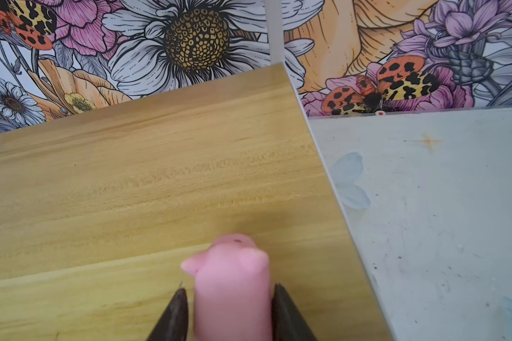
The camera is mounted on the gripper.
<question>Tell me the sideways offset of the pink pig @ (230, 311) relative to the end effector. Answer in a sentence.</question>
<answer>I'd say 0.001 m right.</answer>
